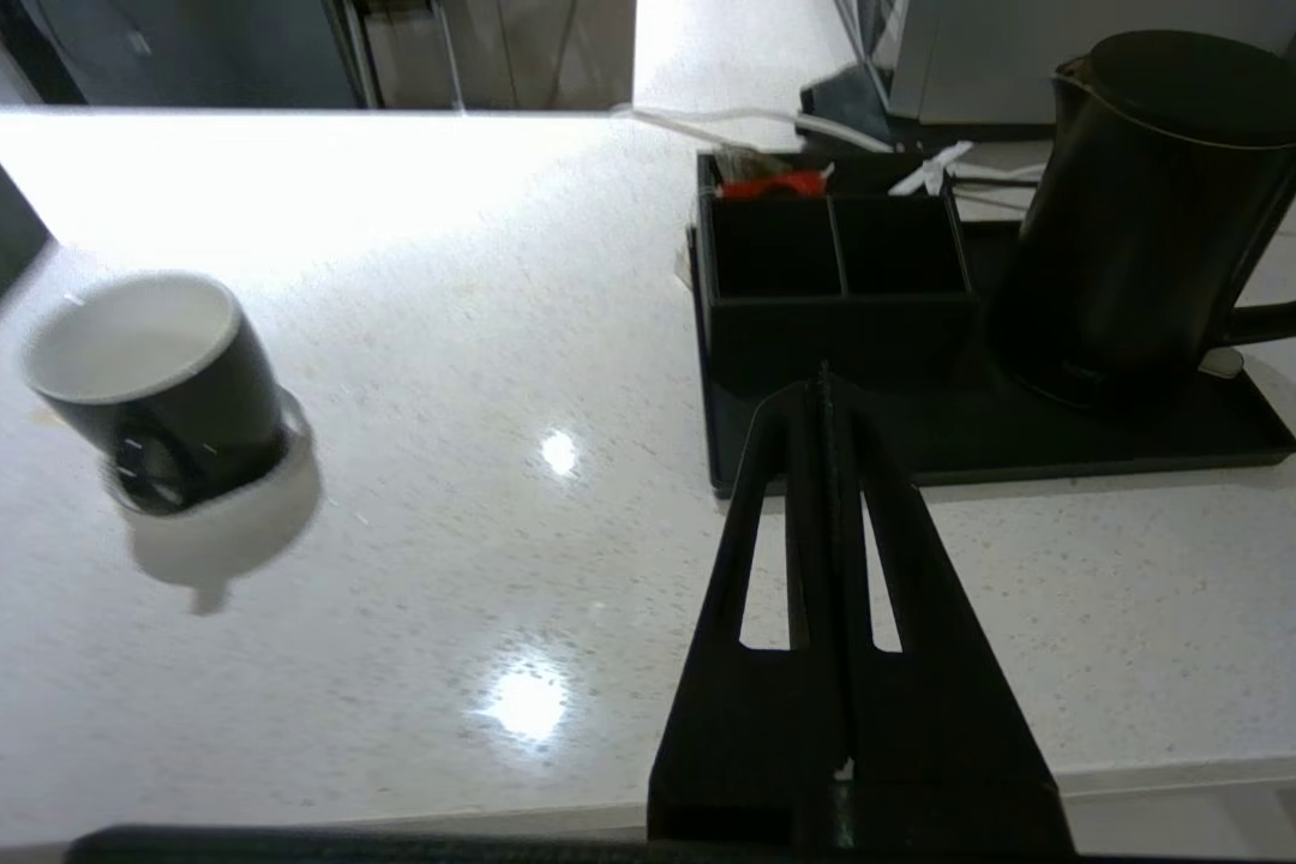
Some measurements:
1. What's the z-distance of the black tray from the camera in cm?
47.0 cm
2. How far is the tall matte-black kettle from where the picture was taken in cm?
35.1 cm
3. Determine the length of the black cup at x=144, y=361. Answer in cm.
11.9 cm
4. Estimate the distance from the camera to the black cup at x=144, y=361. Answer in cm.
36.2 cm
